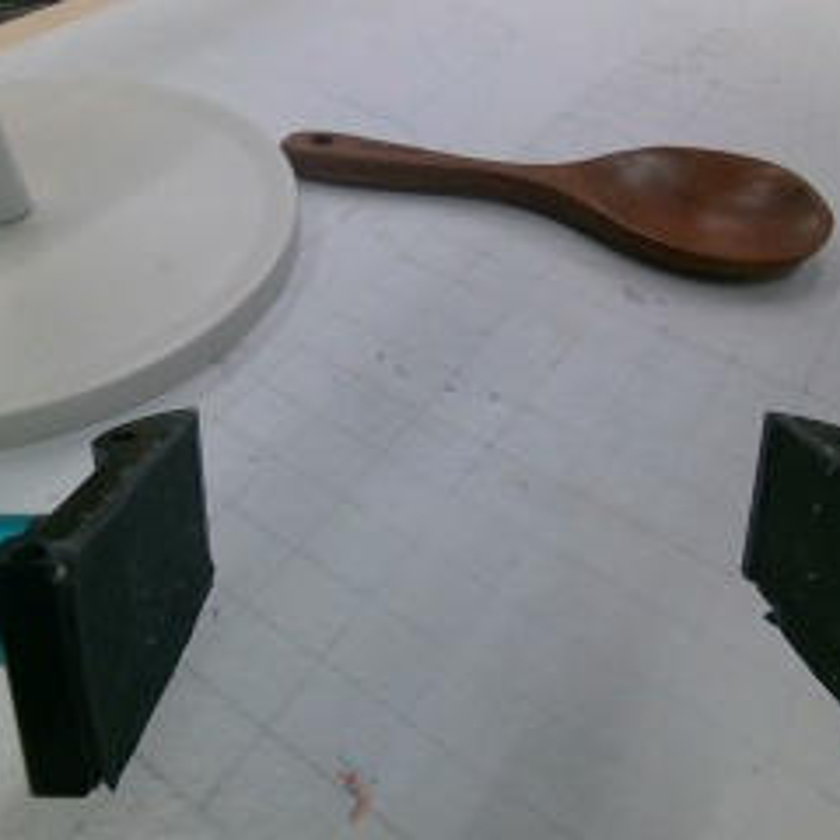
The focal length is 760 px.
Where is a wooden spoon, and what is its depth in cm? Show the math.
Location: (638, 194)
Opposite edges: (296, 168), (832, 228)
Apparent size = sqrt((832 - 296)**2 + (228 - 168)**2) = 539 px
Physical size ~ 20.4 cm
Distance from the camera = focal length * physical size / apparent size = 760 * 20.4 / 539 = 28.8 cm
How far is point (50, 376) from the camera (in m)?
0.220
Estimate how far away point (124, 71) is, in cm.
37.1
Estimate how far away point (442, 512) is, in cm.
20.6
